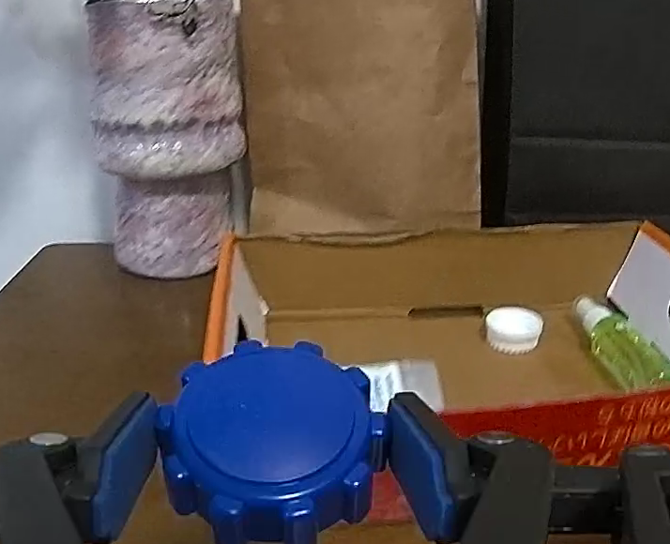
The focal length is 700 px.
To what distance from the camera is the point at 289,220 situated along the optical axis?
611 millimetres

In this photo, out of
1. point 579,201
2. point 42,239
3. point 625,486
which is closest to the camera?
point 625,486

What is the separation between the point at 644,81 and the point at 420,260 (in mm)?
239

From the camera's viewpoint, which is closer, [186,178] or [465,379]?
[465,379]

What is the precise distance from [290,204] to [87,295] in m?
0.192

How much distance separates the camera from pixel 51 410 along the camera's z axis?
402mm

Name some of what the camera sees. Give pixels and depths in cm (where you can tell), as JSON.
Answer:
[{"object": "black paper bag", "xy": [631, 70], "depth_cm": 51.4}, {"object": "white cap", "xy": [514, 330], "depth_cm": 46.8}, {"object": "green bottle", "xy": [627, 347], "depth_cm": 42.9}, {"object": "blue notched cap", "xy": [270, 445], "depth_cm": 13.6}, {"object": "white packet", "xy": [406, 385]}, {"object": "brown paper bag", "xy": [359, 98], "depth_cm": 57.1}]

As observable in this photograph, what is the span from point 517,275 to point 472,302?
0.040m

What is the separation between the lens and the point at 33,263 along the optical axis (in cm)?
61.2

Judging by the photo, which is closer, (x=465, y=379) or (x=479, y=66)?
(x=465, y=379)

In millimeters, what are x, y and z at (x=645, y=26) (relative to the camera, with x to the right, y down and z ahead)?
(254, -193, 501)

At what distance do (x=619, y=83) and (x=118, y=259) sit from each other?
0.453 m

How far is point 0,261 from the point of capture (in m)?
0.704

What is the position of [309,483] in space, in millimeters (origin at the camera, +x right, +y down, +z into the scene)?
(-4, 40, 130)

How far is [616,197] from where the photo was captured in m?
0.551

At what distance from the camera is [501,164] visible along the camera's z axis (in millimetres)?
563

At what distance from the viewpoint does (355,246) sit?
49.9 centimetres

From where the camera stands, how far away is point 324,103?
22.72 inches
